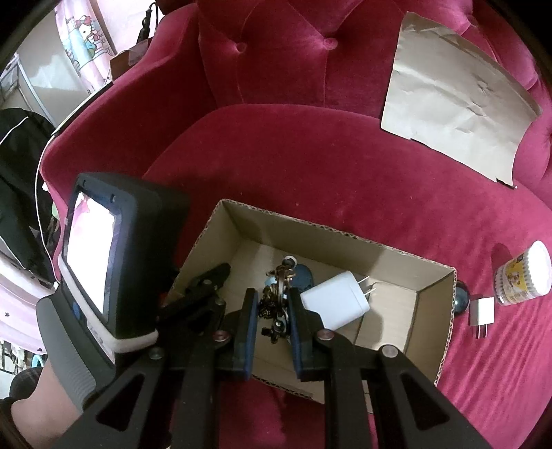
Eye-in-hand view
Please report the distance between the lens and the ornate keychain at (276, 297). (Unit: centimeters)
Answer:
11.5 cm.
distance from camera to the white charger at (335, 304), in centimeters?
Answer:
16.6 cm.
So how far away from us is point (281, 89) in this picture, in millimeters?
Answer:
357 mm.
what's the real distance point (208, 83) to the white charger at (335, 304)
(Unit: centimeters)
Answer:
52.5 cm.
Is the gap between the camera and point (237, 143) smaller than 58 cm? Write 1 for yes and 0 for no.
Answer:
1
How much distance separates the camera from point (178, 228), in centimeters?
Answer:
7.8 cm.
